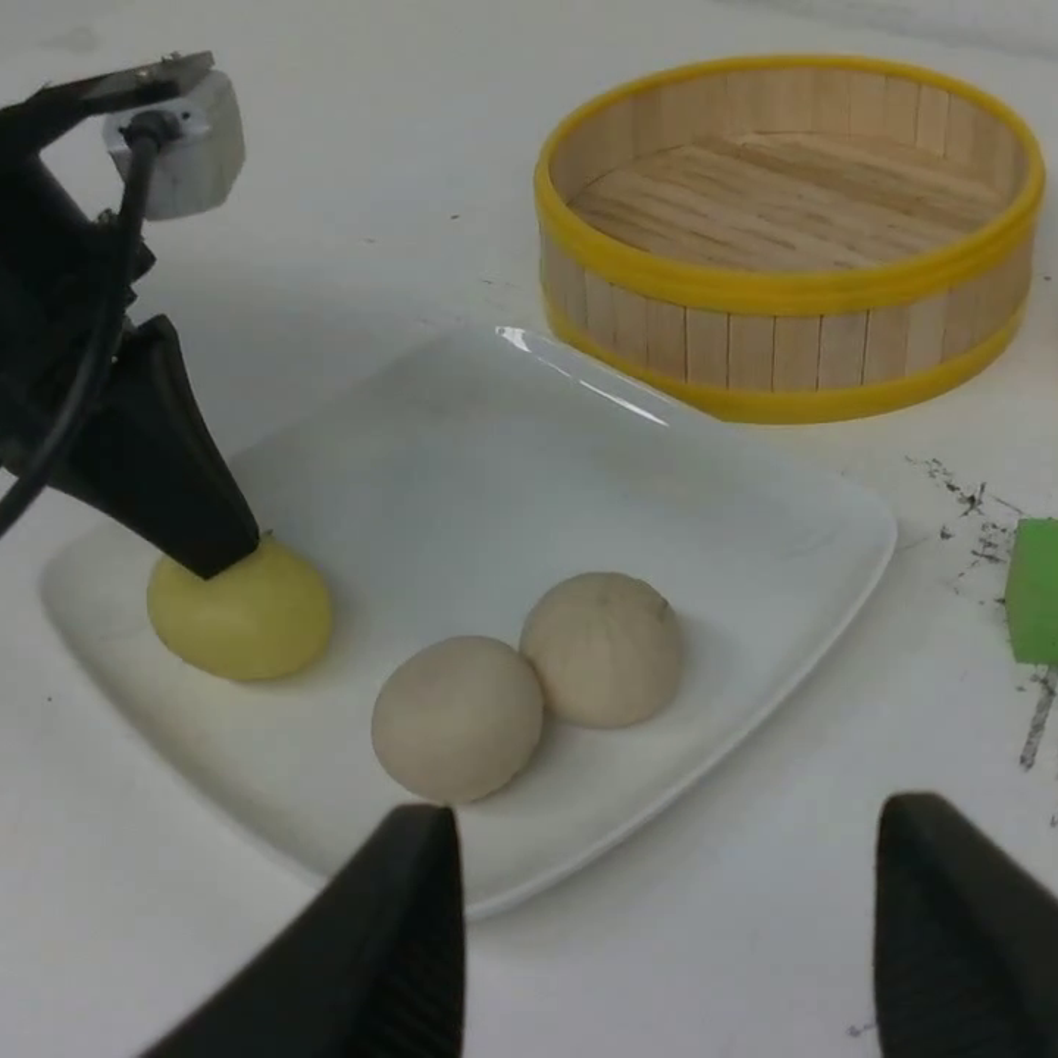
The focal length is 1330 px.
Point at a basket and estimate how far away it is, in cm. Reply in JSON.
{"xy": [788, 196], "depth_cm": 64.1}
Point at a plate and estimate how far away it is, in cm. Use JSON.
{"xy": [500, 472], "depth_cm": 52.8}
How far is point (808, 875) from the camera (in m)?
0.38
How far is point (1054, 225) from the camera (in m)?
0.66
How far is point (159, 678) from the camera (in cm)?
45.3
